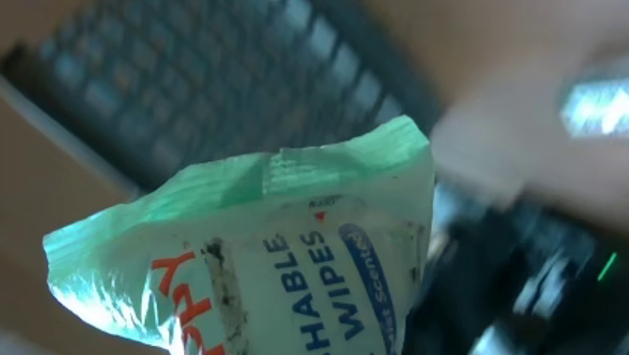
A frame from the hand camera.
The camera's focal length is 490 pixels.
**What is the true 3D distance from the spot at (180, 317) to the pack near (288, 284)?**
About 16 mm.

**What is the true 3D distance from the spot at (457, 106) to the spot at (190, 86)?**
About 267 mm.

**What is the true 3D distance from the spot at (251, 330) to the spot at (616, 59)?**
About 281 mm.

